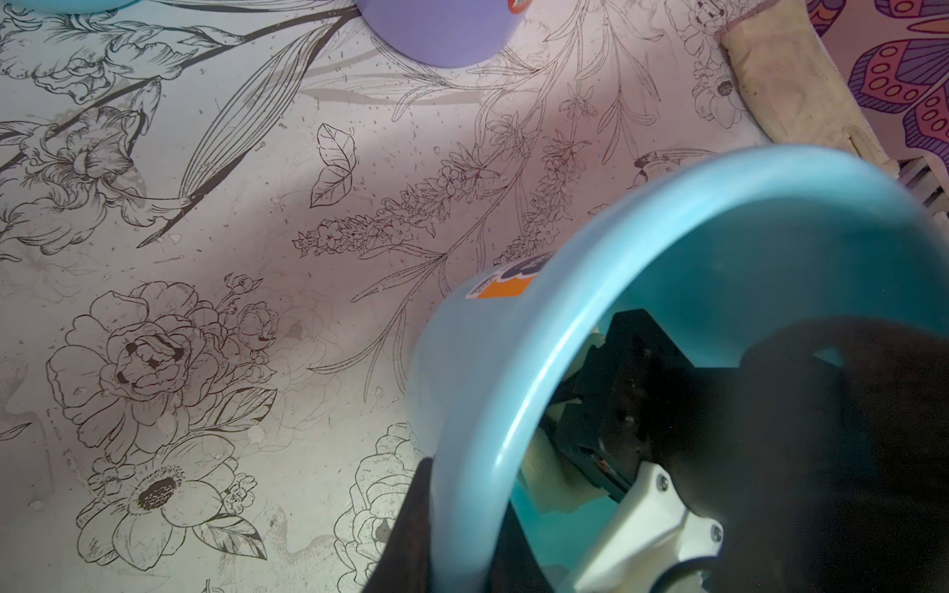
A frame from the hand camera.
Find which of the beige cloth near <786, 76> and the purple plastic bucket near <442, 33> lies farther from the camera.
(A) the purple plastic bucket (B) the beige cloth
B
